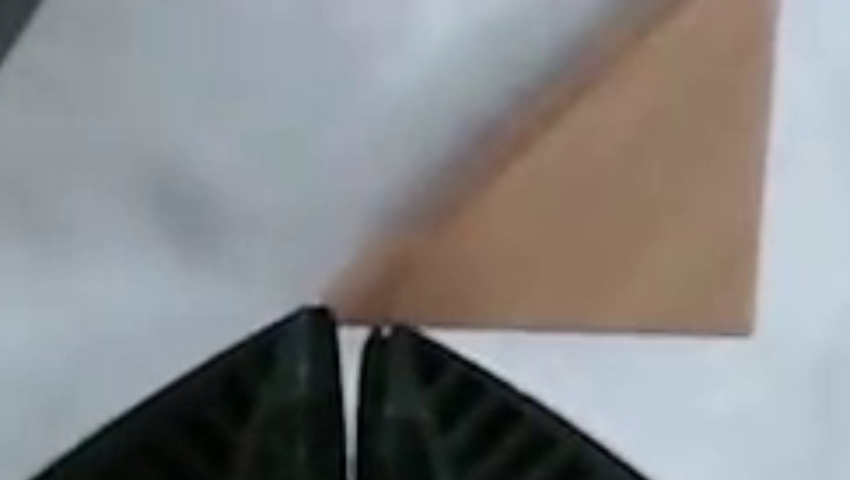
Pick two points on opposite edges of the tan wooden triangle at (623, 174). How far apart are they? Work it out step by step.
Real size ≈ 2.7 cm
Opposite edges: (544, 86), (754, 320)
Size in pixels = √((754 − 544)² + (320 − 86)²) = 314 px
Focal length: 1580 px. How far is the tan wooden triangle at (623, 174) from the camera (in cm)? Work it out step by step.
Distance = focal length × real size / size in pixels = 1580 × 2.7 / 314 = 13.6 cm
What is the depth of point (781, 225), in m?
0.146
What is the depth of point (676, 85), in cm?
13.3
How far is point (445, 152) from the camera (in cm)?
14.4
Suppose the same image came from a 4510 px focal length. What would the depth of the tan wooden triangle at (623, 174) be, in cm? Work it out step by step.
Distance = focal length × real size / size in pixels = 4510 × 2.7 / 314 = 38.8 cm
